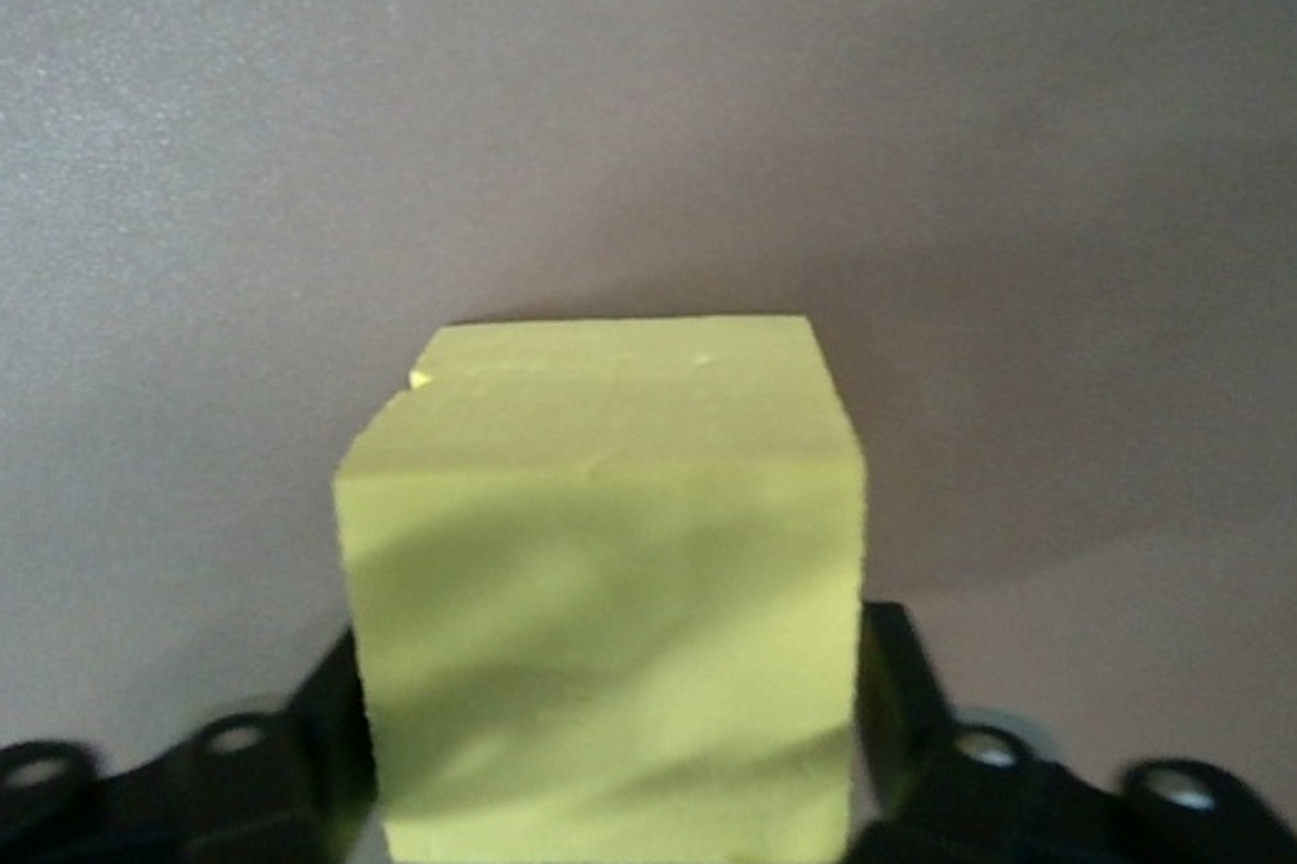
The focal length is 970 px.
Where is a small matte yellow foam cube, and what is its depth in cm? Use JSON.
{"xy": [599, 514], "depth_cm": 11.1}
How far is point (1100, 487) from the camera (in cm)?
17.5
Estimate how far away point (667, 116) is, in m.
0.16
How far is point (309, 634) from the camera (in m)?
0.18
